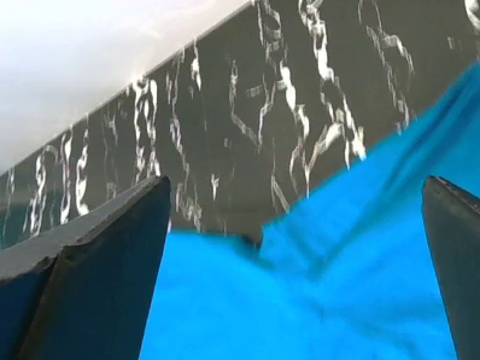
Depth-wise, along the approach, the cloth located at (323, 320) lies in front of the fingers by 16 millimetres.
